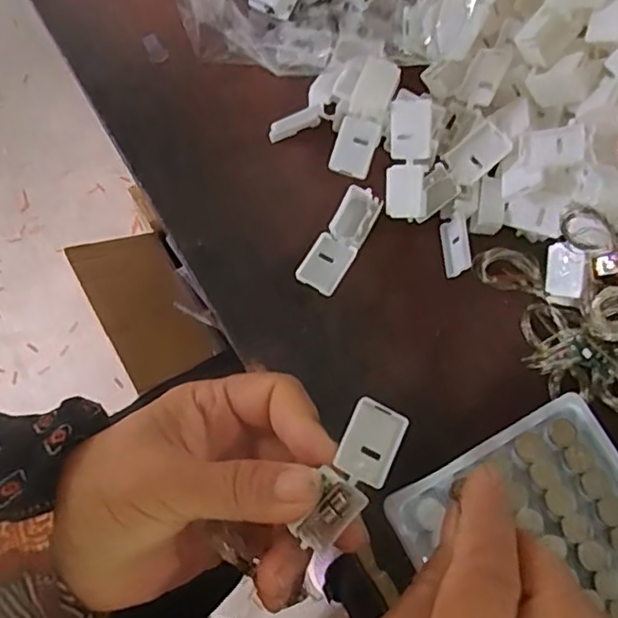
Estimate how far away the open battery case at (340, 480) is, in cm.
21.6
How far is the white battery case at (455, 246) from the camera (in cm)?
29.1
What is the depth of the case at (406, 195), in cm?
29.0
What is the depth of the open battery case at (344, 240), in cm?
29.1
